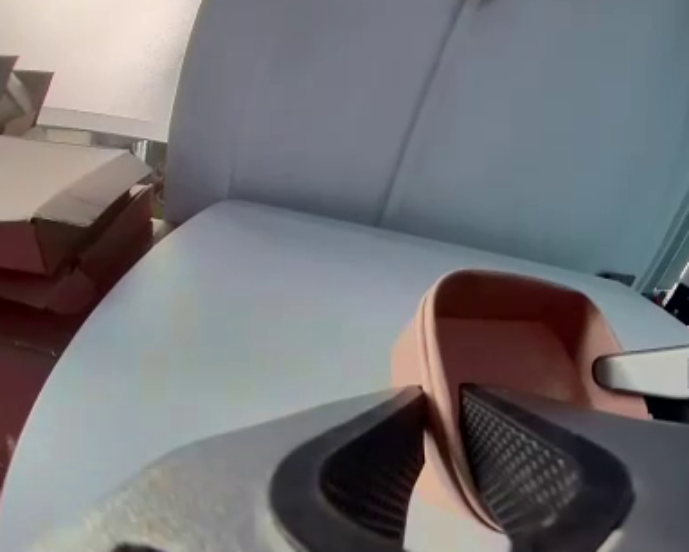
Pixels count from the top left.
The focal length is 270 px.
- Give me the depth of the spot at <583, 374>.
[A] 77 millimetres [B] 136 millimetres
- [B] 136 millimetres
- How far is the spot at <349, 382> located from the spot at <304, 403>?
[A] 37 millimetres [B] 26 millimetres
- [A] 37 millimetres
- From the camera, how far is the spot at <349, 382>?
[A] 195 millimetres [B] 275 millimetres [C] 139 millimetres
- [A] 195 millimetres
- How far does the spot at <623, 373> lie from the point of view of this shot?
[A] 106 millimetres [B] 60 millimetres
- [A] 106 millimetres
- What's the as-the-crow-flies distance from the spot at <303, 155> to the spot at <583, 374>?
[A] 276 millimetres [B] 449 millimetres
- [B] 449 millimetres
